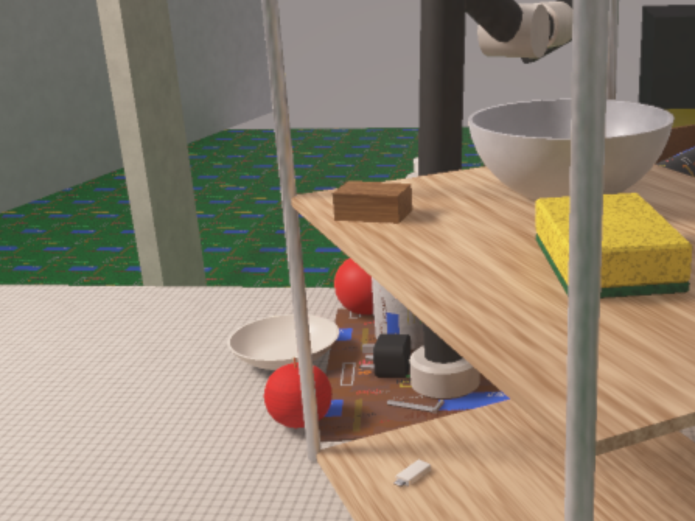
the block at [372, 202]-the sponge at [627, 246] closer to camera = the sponge
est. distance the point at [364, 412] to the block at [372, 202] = 307 mm
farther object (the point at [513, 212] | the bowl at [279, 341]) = the bowl at [279, 341]
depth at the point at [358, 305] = 1096 mm
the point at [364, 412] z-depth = 896 mm
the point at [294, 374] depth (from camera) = 859 mm
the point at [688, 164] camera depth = 916 mm
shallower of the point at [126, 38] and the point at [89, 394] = the point at [89, 394]
